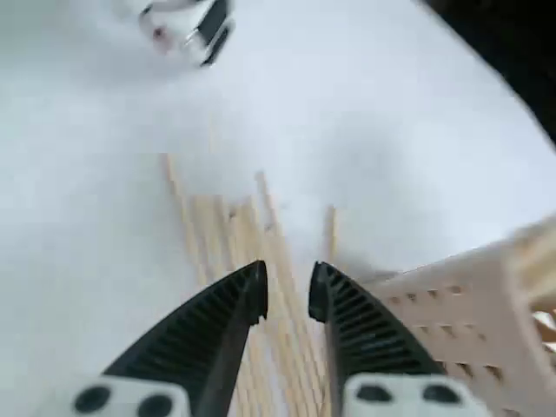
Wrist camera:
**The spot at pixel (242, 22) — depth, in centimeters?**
Estimated at 36 cm.

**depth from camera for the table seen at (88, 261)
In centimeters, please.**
Around 25 cm.

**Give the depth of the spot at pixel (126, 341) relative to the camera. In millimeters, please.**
Somewhere near 237 mm.

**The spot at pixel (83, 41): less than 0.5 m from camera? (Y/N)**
Y

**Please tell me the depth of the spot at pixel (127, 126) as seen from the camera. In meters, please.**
Around 0.29 m.

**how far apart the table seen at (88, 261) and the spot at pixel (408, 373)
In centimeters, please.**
~22 cm

